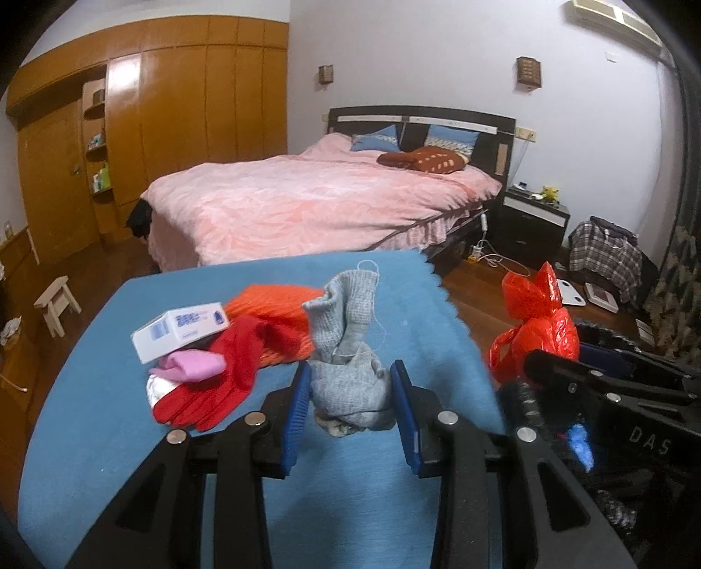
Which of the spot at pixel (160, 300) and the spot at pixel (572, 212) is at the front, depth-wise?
the spot at pixel (160, 300)
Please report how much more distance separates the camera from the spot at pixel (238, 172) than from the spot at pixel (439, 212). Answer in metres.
0.27 meters
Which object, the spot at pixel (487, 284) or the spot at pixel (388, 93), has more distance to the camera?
the spot at pixel (388, 93)
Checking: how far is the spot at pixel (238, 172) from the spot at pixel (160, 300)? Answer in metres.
1.25 meters
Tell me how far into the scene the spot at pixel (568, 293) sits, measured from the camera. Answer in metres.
1.29 meters
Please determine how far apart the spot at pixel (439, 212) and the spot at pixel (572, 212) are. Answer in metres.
1.36 meters
